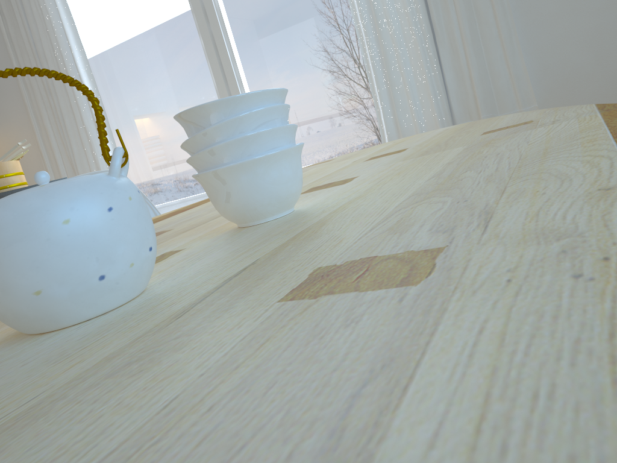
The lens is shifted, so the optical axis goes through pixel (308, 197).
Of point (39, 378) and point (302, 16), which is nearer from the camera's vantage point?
point (39, 378)

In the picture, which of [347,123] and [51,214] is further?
[347,123]

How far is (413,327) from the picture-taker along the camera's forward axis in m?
0.22

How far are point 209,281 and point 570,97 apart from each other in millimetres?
2490

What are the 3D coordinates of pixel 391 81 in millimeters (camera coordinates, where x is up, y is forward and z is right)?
(591, 2714, 422)

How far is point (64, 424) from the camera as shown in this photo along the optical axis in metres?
0.23

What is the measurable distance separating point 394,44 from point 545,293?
260 cm

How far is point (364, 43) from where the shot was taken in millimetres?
2811

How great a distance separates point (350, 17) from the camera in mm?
2940

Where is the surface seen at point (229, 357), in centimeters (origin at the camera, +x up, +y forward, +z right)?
(-8, 25, -4)

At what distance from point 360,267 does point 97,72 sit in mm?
3920

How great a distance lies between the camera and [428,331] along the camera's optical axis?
217 millimetres

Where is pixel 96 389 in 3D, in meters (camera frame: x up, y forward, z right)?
(-0.09, 0.26, -0.10)

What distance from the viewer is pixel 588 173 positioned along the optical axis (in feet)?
1.36

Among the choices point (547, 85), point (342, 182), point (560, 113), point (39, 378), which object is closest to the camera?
point (39, 378)

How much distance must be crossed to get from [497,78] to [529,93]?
163mm

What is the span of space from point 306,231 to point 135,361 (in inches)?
10.2

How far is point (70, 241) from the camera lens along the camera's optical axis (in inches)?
15.2

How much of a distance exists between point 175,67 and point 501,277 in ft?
11.6

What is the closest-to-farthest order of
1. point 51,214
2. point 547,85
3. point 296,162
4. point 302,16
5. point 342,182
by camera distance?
1. point 51,214
2. point 296,162
3. point 342,182
4. point 547,85
5. point 302,16

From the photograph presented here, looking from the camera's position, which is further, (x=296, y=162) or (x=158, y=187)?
(x=158, y=187)

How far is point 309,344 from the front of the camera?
24 centimetres

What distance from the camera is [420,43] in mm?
2594
